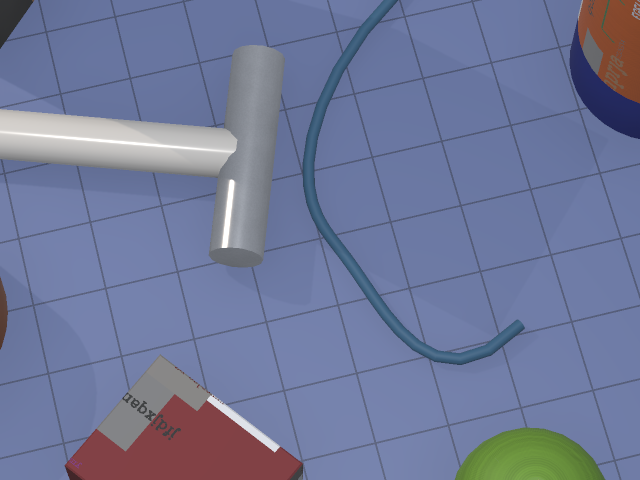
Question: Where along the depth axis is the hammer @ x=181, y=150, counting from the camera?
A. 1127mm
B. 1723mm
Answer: A.

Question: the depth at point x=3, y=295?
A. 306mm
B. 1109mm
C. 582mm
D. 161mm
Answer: B.

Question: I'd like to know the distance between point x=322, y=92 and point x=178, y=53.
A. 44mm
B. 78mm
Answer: B.

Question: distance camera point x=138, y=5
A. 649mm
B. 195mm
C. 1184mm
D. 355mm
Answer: C.

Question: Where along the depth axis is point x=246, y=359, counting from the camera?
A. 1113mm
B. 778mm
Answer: A.

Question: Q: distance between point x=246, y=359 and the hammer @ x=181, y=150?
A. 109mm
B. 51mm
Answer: A.

